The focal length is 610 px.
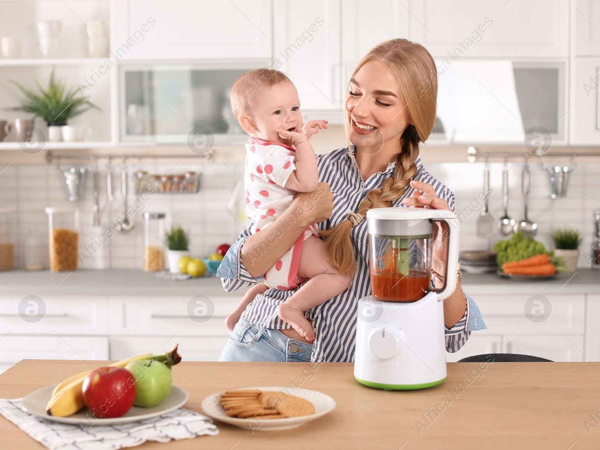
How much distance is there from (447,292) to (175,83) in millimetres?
2105

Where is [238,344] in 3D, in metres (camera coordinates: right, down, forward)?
(-0.14, 0.27, 1.35)

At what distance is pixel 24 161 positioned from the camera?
10.4 ft

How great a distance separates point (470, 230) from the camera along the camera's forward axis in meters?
3.14

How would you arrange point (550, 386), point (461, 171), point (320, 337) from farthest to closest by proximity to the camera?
1. point (461, 171)
2. point (320, 337)
3. point (550, 386)

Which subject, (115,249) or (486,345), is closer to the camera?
(486,345)

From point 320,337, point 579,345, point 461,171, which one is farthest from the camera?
point 461,171

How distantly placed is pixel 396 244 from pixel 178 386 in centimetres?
45

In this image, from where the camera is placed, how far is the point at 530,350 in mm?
2638

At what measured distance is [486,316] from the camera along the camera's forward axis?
2.63m

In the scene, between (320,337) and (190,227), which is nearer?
(320,337)

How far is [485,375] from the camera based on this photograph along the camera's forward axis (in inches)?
45.7

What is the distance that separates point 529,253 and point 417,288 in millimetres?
1860

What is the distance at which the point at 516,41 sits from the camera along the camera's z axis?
9.12 feet

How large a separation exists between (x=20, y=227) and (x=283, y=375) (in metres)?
2.54

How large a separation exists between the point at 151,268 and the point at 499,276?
1690mm

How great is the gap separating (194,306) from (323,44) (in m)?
1.32

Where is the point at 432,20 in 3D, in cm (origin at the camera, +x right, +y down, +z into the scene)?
(60, -93, 277)

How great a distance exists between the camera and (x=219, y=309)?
2.61 metres

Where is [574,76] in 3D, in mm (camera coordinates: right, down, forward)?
(1245, -673, 2775)

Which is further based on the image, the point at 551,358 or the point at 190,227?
the point at 190,227

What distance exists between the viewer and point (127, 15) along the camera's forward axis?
110 inches

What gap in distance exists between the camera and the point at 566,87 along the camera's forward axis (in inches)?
111
